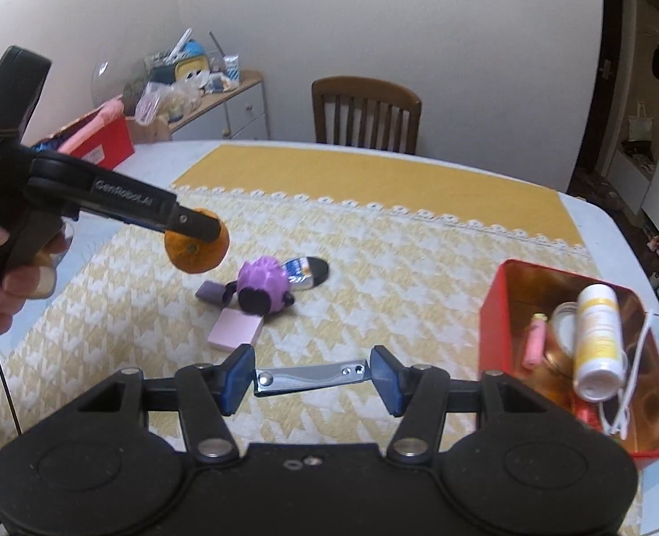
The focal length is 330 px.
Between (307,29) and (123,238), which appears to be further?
(307,29)

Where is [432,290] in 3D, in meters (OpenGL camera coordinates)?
(0.108, -0.023, -0.336)

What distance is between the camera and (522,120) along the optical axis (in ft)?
3.278

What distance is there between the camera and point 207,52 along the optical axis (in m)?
1.013

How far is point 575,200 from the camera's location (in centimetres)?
48.4

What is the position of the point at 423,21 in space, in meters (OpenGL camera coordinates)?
(0.330, 0.840, -0.869)

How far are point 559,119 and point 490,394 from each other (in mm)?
1340

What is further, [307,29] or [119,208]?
[307,29]

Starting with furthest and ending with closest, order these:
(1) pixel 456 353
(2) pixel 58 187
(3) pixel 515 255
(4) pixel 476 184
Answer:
(4) pixel 476 184 > (3) pixel 515 255 > (1) pixel 456 353 > (2) pixel 58 187

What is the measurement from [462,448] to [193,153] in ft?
2.341

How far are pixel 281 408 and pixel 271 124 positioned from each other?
1.268 metres

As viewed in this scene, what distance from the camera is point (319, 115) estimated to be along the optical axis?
118.1 centimetres

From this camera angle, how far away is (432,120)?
43.90 inches

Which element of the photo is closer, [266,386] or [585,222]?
[266,386]

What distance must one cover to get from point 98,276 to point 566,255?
2.076ft

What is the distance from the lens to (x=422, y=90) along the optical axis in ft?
3.438

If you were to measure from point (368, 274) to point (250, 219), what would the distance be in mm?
183

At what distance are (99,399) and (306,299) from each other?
26.7 centimetres

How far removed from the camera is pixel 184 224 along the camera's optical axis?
0.620 ft

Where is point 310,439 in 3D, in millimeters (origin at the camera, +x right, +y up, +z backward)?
(-13, -129, -226)

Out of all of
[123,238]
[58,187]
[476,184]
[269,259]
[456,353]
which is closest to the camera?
[58,187]

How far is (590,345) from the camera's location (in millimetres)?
196

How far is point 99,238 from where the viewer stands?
1.409ft
